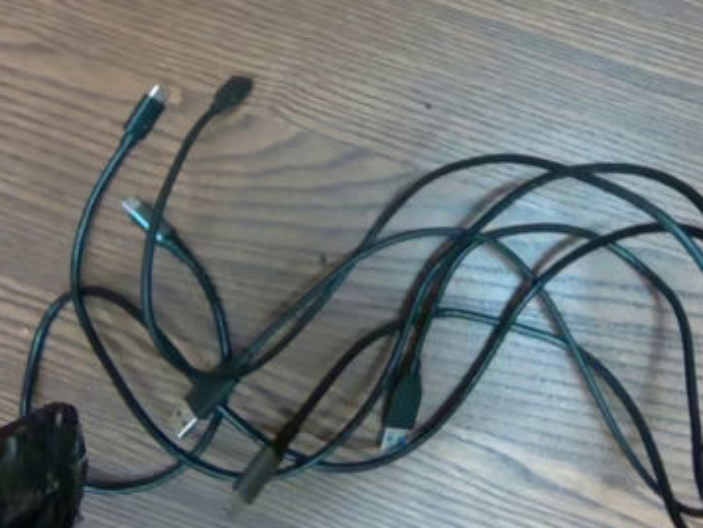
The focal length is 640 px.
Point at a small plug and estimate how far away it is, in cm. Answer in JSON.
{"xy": [402, 398], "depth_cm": 32.4}
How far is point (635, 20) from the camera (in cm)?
34.9
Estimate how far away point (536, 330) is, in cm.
33.2
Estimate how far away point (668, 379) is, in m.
0.331
